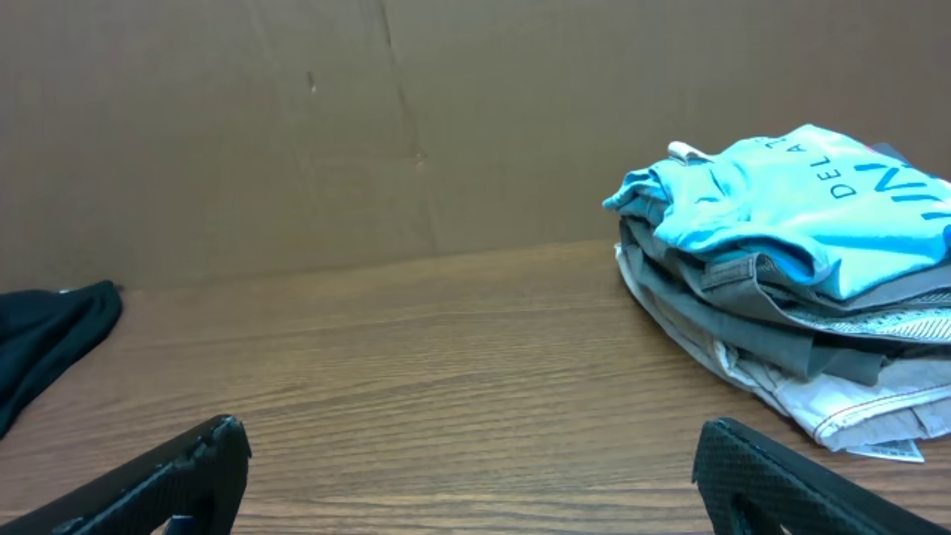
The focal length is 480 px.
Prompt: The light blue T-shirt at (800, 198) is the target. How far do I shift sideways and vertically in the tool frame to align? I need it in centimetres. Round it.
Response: right by 24 cm, then down by 3 cm

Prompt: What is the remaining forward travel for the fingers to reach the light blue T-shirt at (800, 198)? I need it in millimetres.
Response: 276 mm

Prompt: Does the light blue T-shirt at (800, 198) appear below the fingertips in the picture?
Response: no

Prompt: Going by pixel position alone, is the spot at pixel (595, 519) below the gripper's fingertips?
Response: yes

